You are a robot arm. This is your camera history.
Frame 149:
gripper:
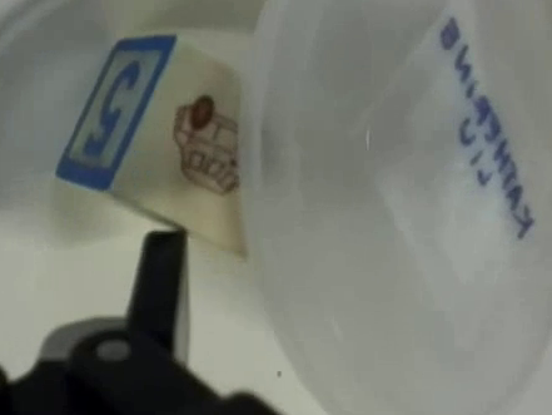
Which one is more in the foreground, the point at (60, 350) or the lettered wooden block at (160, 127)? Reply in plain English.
Between the point at (60, 350) and the lettered wooden block at (160, 127), the one more in the foreground is the point at (60, 350).
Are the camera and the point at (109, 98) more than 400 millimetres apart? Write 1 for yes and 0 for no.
0
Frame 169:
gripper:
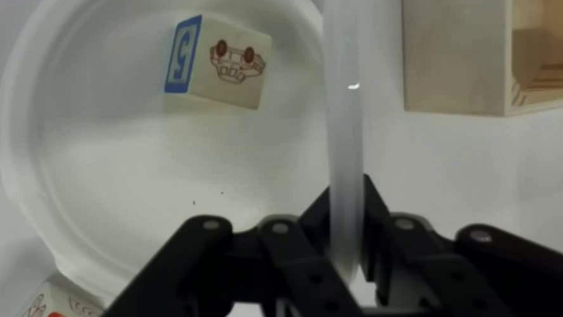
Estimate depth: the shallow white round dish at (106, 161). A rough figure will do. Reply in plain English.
The camera is separated from the shallow white round dish at (106, 161) by 175 millimetres.
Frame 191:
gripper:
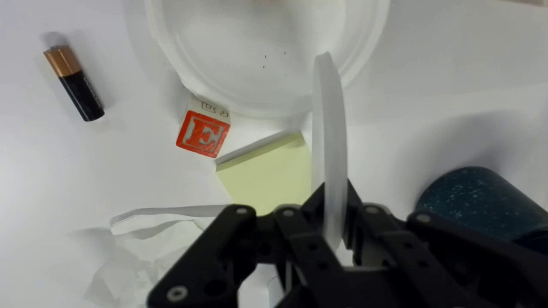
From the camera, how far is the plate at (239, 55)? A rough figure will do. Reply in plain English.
Relative to the camera, the plate at (239, 55) sits at a depth of 213 millimetres.
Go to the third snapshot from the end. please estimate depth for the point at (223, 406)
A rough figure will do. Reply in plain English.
Measured from the camera, the point at (223, 406) is 101 millimetres away.
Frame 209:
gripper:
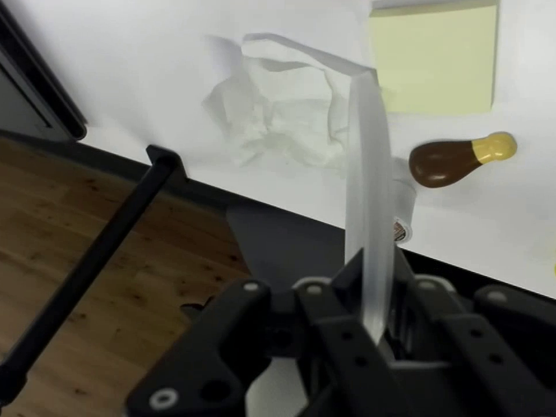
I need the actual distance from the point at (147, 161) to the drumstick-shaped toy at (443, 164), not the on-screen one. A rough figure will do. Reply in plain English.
The vector from the point at (147, 161) to the drumstick-shaped toy at (443, 164) has a length of 386 millimetres.
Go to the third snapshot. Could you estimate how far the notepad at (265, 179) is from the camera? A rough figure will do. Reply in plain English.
The notepad at (265, 179) has a depth from the camera of 264 millimetres.
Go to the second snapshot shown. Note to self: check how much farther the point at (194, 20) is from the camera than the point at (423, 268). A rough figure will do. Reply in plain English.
The difference in camera distance, the point at (194, 20) minus the point at (423, 268), is 63 millimetres.
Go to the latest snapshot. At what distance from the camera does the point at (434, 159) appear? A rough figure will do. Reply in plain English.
Looking through the camera, the point at (434, 159) is about 348 millimetres away.
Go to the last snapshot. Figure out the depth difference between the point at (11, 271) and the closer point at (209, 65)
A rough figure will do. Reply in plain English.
The point at (11, 271) is farther from the camera than the point at (209, 65) by 1868 millimetres.
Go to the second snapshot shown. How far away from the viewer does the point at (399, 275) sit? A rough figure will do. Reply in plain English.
The point at (399, 275) appears at a camera distance of 118 millimetres.
